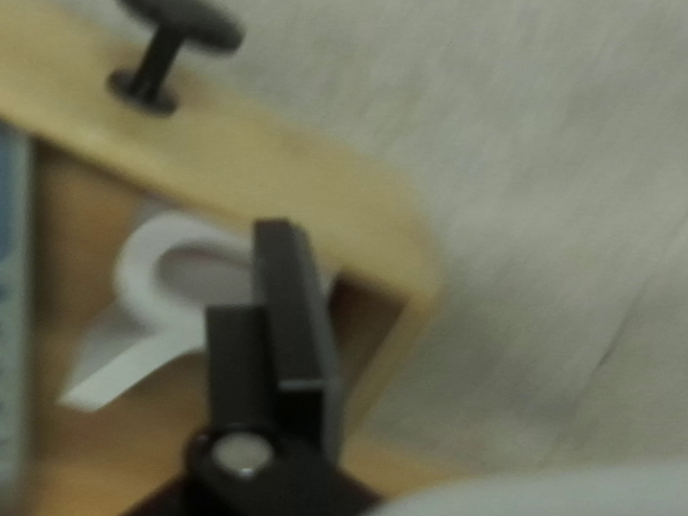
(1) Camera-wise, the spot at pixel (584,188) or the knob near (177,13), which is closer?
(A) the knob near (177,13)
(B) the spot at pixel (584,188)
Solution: A
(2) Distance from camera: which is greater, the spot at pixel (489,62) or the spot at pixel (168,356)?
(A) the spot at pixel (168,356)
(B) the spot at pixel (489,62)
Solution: B
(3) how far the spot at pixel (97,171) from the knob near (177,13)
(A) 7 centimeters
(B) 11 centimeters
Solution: A
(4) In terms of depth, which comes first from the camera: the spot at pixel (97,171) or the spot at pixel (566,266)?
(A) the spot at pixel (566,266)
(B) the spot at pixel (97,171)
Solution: B
